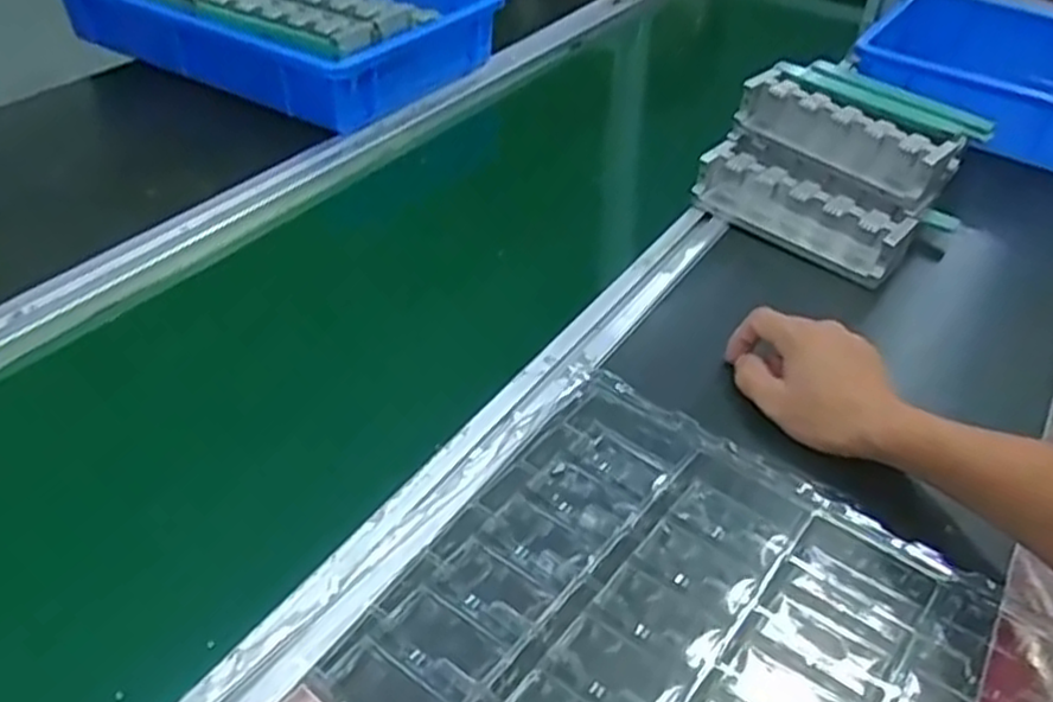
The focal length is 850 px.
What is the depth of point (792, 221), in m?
0.740
